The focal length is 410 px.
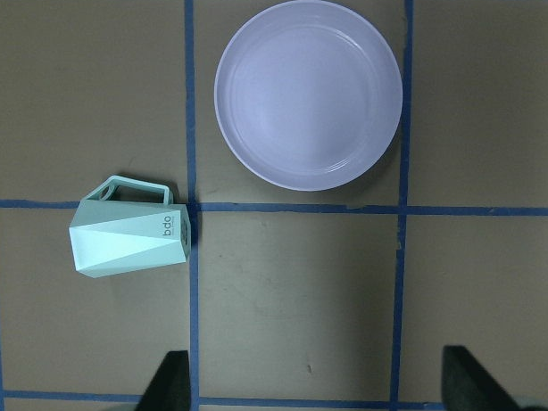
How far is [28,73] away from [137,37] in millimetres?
131

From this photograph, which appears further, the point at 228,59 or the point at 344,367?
the point at 344,367

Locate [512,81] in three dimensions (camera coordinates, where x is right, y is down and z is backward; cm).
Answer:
(26.5, -13.8, -45.6)

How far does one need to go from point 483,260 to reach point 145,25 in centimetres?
46.8

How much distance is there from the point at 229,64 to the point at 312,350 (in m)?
0.34

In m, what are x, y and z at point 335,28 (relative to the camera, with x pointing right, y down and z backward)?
(0.066, -0.190, -0.444)

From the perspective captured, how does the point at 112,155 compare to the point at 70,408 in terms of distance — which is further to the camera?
the point at 70,408

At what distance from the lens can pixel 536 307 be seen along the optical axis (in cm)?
48.1

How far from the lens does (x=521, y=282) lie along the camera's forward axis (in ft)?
1.57

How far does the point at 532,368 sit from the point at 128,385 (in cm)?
48.9

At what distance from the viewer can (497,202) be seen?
0.47 metres

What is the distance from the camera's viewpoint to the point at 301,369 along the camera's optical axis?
49.8 cm

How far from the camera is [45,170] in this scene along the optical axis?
0.48m

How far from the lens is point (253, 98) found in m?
0.46

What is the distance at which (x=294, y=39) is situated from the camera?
452 mm

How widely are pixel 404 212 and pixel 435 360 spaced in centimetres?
18.4

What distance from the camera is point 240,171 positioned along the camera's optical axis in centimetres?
47.7

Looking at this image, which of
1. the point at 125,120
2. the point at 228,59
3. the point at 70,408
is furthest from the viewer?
the point at 70,408

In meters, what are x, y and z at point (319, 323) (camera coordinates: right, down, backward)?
(0.054, 0.141, -0.492)

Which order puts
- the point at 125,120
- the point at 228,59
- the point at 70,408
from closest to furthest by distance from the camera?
the point at 228,59 < the point at 125,120 < the point at 70,408

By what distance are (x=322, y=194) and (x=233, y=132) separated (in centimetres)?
12.3

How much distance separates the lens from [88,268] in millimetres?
418

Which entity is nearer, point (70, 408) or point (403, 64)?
point (403, 64)
